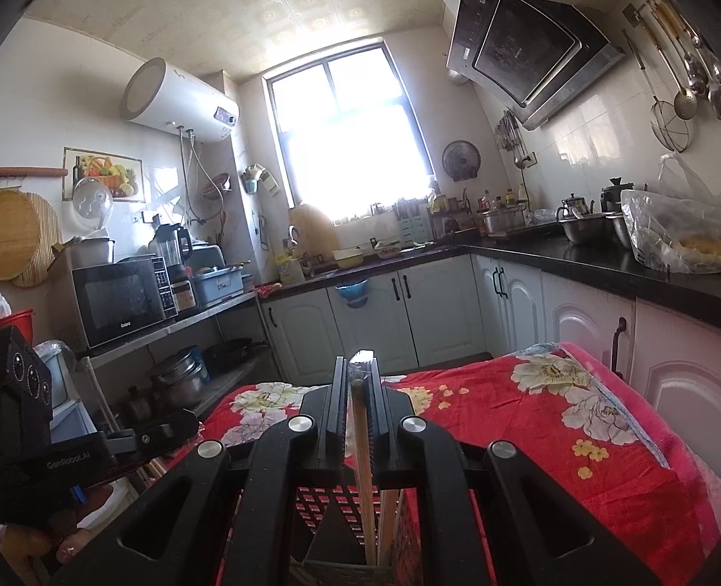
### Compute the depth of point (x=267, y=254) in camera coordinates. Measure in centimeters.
213.2 cm.

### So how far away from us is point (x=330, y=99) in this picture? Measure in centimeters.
206.6 cm.

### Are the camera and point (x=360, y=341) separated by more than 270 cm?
No.

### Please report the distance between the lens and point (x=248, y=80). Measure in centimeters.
201.5 cm.

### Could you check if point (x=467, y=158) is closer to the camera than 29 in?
No.

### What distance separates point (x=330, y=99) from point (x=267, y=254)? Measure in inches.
56.1 in.

